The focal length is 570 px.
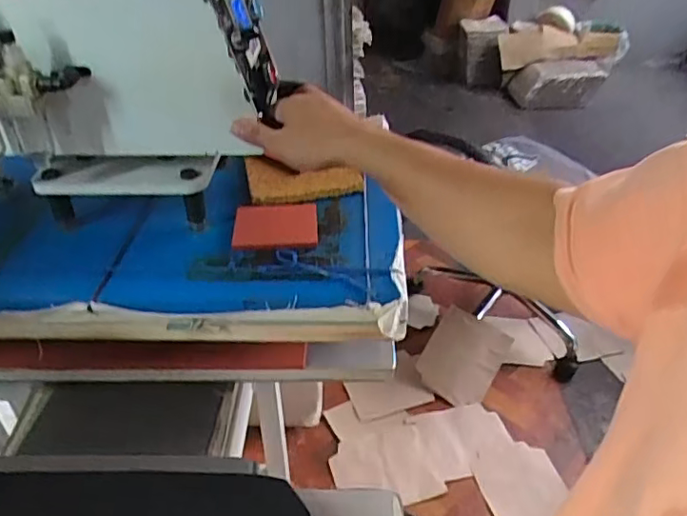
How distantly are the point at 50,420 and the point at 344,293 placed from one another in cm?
40.8

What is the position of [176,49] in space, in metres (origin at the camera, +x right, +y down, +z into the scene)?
(-0.146, -0.182, 0.494)

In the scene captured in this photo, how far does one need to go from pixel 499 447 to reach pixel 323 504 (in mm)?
1260

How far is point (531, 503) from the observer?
4.949 ft

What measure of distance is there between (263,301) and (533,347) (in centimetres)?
157.4

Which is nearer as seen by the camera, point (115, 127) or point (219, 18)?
point (219, 18)

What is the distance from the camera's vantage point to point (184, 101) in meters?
0.54

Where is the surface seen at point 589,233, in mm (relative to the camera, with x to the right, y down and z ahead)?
(163, -16, 382)

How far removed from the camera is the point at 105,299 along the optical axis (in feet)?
1.79

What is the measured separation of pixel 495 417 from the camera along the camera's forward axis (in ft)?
5.74

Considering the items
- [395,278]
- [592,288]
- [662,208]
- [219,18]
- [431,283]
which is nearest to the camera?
[662,208]

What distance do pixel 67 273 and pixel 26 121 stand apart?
0.16 m

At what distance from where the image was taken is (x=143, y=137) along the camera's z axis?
0.57 metres

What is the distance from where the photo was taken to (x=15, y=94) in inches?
19.82

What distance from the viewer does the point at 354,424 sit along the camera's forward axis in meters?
1.67

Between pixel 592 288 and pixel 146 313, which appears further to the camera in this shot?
pixel 146 313

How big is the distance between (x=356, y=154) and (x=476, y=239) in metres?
0.12

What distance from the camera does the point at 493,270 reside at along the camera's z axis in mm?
476

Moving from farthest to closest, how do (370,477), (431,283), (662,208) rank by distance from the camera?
1. (431,283)
2. (370,477)
3. (662,208)

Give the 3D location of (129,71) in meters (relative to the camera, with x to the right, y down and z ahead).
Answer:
(-0.193, -0.168, 0.510)

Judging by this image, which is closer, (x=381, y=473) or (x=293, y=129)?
(x=293, y=129)

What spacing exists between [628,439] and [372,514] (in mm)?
268

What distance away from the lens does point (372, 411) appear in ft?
5.57
